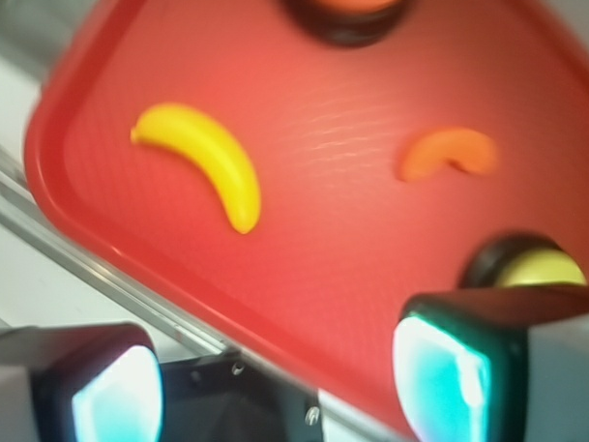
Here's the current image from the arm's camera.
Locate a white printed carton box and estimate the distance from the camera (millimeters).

I can't find the white printed carton box in this picture.

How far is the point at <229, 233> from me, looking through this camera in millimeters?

approximately 196 millimetres

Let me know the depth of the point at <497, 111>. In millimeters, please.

approximately 205 millimetres

